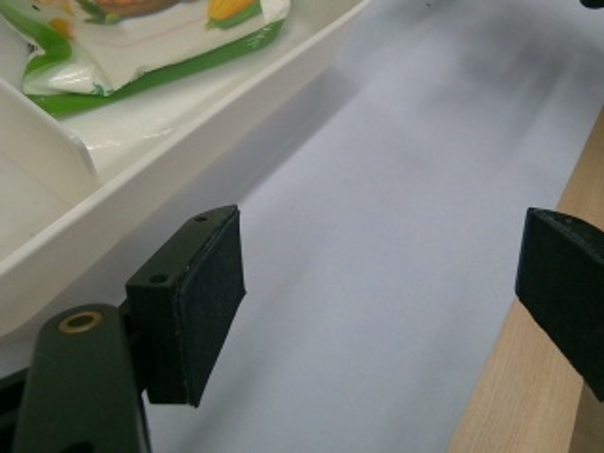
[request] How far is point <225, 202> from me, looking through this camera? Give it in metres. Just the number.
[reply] 0.184
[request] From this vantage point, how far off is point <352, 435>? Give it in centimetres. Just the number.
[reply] 15.5
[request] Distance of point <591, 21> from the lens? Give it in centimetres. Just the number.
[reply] 35.9
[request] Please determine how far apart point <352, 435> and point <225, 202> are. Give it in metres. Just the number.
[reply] 0.108
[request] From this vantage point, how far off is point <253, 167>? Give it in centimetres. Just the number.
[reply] 19.6
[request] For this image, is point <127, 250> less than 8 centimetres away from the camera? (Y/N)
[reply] N
